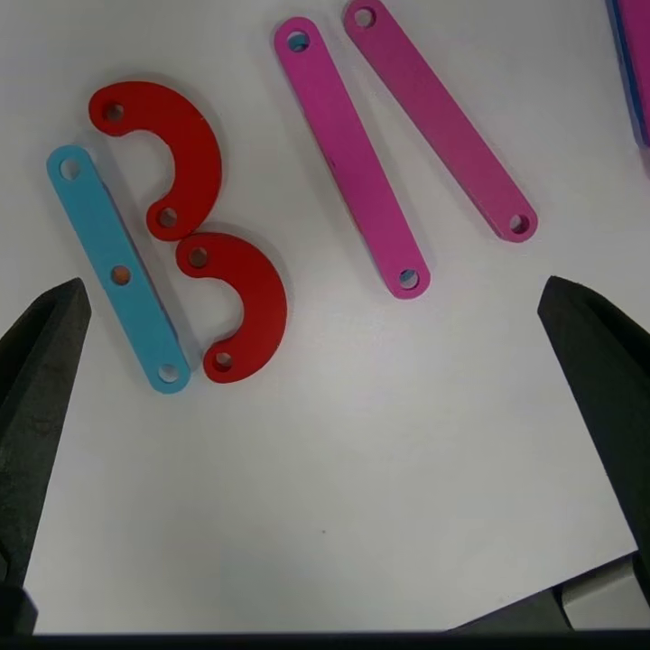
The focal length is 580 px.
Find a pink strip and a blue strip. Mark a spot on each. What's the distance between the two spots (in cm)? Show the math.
Pink strip: at (320, 91), depth ~ 24.7 cm
Blue strip: at (83, 195), depth ~ 25.4 cm
Difference in the image plane ~ 11.1 cm
Depth difference = 25.4 - 24.7 = 0.7 cm
Straight-line distance = sqrt(difference in the image plane**2 + depth difference**2) = sqrt(11.1**2 + 0.7**2) = 11.1 cm
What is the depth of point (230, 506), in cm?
30.0
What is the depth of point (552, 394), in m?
0.287
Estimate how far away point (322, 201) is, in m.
0.267
